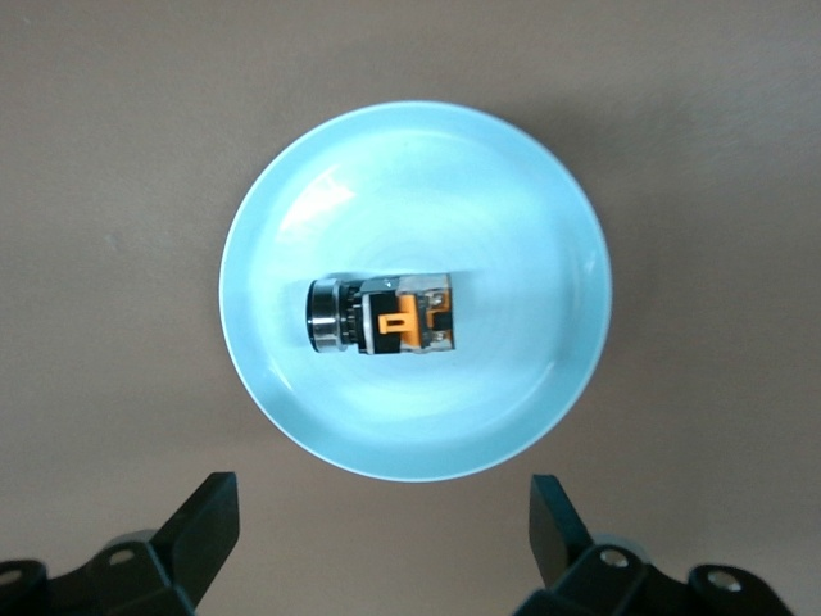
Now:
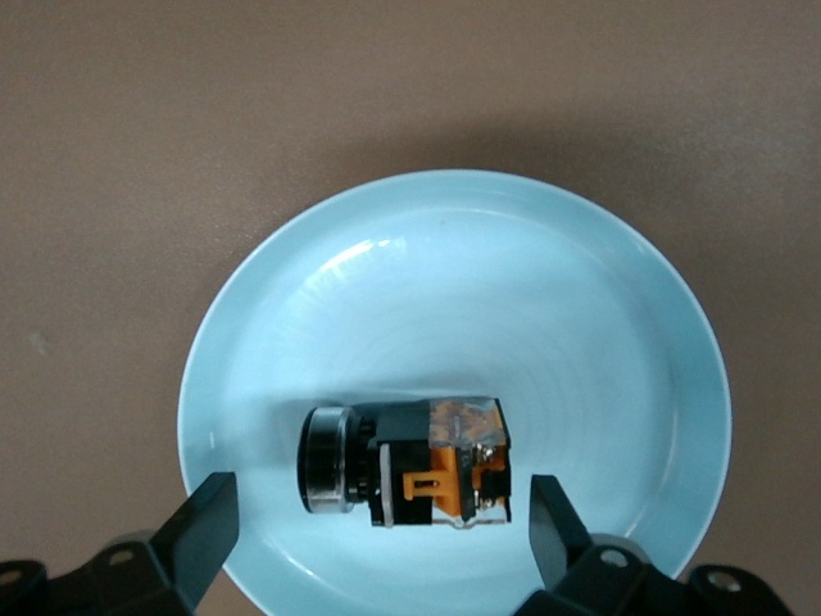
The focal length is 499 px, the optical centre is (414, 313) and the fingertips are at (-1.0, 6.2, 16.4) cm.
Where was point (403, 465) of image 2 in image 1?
[379, 309]
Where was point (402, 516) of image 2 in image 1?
[379, 347]
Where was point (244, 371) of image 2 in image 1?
[265, 258]
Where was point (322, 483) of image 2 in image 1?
[324, 329]
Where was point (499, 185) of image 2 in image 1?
[445, 114]
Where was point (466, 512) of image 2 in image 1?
[423, 342]
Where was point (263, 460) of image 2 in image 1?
[281, 324]
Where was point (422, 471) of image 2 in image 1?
[392, 313]
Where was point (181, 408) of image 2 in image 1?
[222, 282]
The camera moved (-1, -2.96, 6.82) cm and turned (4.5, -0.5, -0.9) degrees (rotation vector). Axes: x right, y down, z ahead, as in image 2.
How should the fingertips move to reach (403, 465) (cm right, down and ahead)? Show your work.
Same point in image 1: (379, 309)
Lens distortion: small
Corrected for the turn = (379, 309) rotated by (-4.5, 0.5, 0.9) degrees = (383, 348)
Disparity in y = 348 - 465 = -117 px
Pixels from centre = 348 - 313 = 35 px
Depth = (focal length × move down - pixels from centre × move ahead) / disparity = (499 × (-2.96) - 35 × 6.82) / (-117) = (-1477.04 - 238.7) / (-117) = -1715.74 / (-117) = 14.7 cm
Right of the camera = (x - centre x) × depth / focal length = (403 - 414) × 14.7 / 499 = -0.3 cm
Down from the camera = (y - centre y) × depth / focal length = (465 - 313) × 14.7 / 499 = 4.5 cm
From the fingertips = (right, down, depth) - fingertips = (-0.3, 4.5, 14.7) - (-1.0, 6.2, 16.4) = (0.7, -1.7, -1.7) cm
Would closing now pinch that exact spot? no
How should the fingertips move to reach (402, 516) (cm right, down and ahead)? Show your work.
Same point in image 1: (379, 347)
Lens distortion: small
Corrected for the turn = (379, 347) rotated by (-4.5, 0.5, 0.9) degrees = (382, 386)
Disparity in y = 386 - 516 = -130 px
Pixels from centre = 386 - 313 = 73 px
Depth = (focal length × move down - pixels from centre × move ahead) / disparity = (499 × (-2.96) - 73 × 6.82) / (-130) = (-1477.04 - 497.86) / (-130) = -1974.9 / (-130) = 15.2 cm
Right of the camera = (x - centre x) × depth / focal length = (402 - 414) × 15.2 / 499 = -0.4 cm
Down from the camera = (y - centre y) × depth / focal length = (516 - 313) × 15.2 / 499 = 6.2 cm
From the fingertips = (right, down, depth) - fingertips = (-0.4, 6.2, 15.2) - (-1.0, 6.2, 16.4) = (0.6, 0.0, -1.2) cm
Would closing now pinch that exact spot? yes
